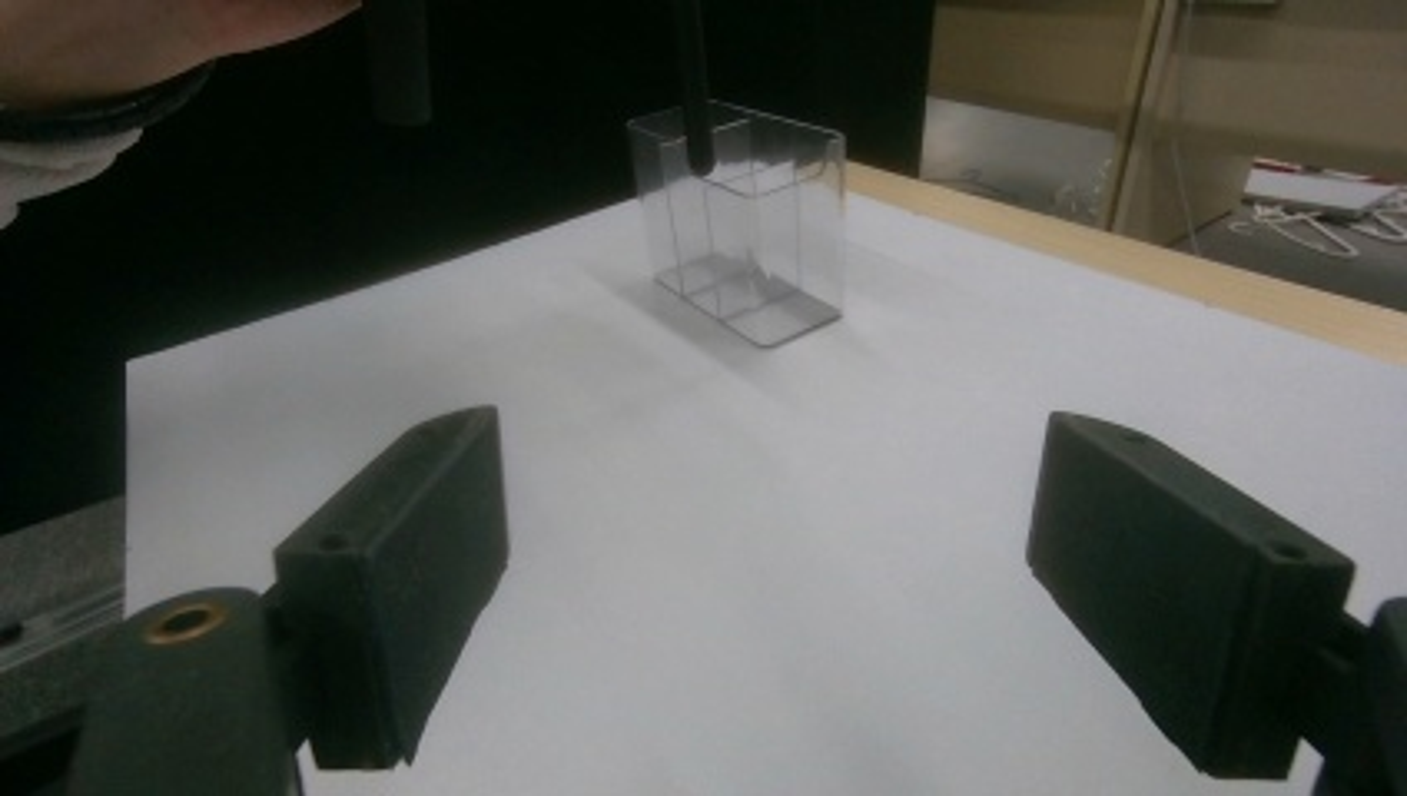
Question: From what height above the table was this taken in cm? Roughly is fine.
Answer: 21

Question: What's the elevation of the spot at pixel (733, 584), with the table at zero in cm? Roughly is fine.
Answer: 0

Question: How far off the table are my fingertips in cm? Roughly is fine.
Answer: 14

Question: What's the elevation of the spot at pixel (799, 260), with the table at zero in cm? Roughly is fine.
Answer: 4

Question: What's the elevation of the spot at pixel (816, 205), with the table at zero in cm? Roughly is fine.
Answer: 7

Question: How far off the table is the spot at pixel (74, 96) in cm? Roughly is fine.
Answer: 17

